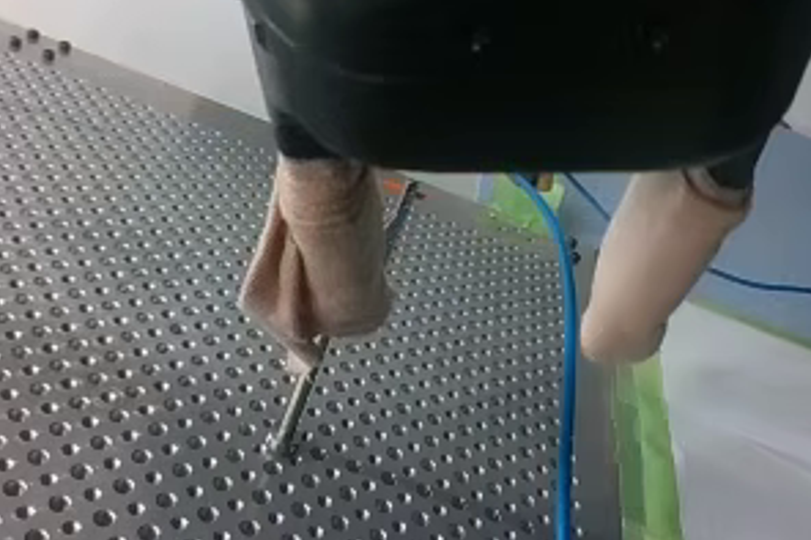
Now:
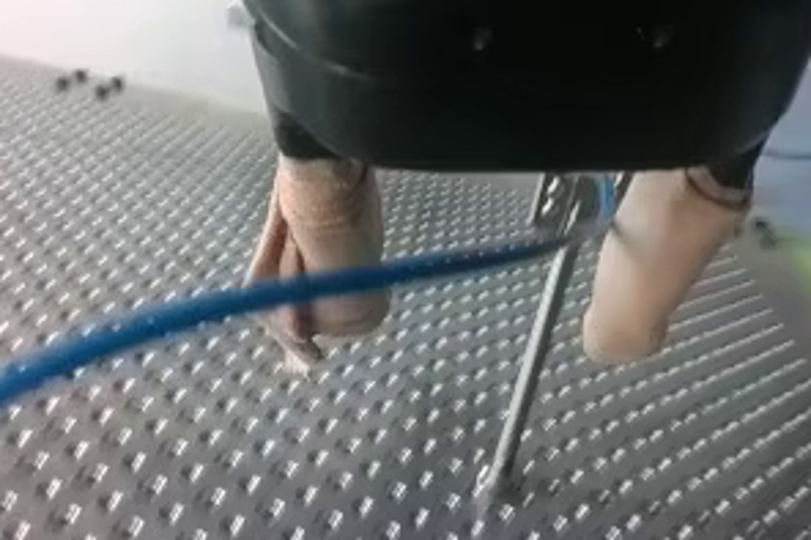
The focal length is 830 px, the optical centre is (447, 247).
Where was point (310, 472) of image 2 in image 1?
[140, 420]
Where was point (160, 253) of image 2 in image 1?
[69, 224]
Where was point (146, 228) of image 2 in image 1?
[62, 199]
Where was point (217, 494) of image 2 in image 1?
[66, 427]
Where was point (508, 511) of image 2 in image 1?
[277, 467]
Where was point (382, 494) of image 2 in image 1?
[189, 443]
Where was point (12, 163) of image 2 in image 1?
out of view
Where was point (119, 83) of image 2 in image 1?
[66, 47]
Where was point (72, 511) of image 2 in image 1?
out of view
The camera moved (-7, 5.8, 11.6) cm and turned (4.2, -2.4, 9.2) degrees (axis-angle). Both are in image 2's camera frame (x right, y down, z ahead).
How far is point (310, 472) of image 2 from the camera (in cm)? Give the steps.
In image 1: (140, 420)
Lens distortion: small
Corrected for the turn = (140, 420) rotated by (-4.2, 2.4, -9.2) degrees = (210, 526)
Shift in x = 210 − 310 = -100 px
Pixels from centre = 210 − 447 = -237 px
Depth = (focal length × move right − pixels from centre × move ahead) ÷ shift = (830 × (-7) − (-237) × 11.6) ÷ (-100) = (-5810 − (-2749.2)) ÷ (-100) = -3060.8 ÷ (-100) = 30.6 cm
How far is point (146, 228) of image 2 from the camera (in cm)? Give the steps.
In image 1: (62, 199)
Lens distortion: small
Corrected for the turn = (62, 199) rotated by (-4.2, 2.4, -9.2) degrees = (105, 318)
Shift in y = 318 − 228 = 90 px
Pixels from centre = 318 − 247 = 71 px
Depth = (focal length × move down − pixels from centre × move ahead) ÷ shift = (830 × 5.8 − 71 × 11.6) ÷ 90 = (4814 − 823.6) ÷ 90 = 3990.4 ÷ 90 = 44.3 cm
